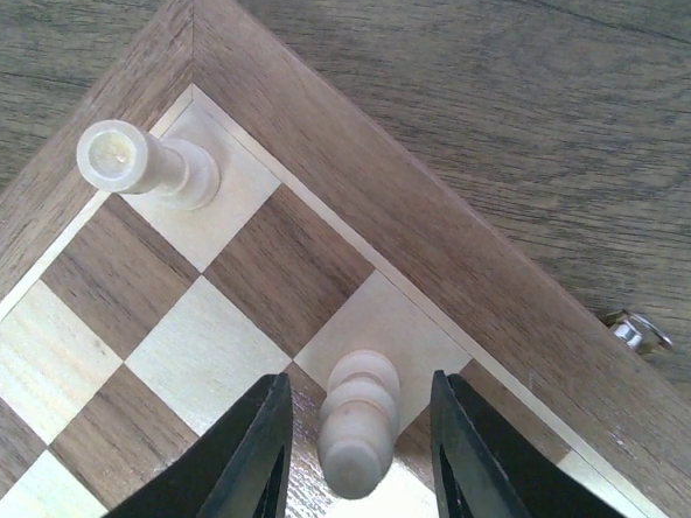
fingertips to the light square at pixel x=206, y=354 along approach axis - 0.6 inches
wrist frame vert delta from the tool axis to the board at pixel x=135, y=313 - up 0.3 inches
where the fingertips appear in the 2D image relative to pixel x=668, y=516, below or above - above
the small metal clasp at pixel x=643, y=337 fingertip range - 2.9 inches
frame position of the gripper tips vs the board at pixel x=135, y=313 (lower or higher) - lower
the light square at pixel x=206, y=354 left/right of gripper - left
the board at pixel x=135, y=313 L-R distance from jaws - left 2.2 inches
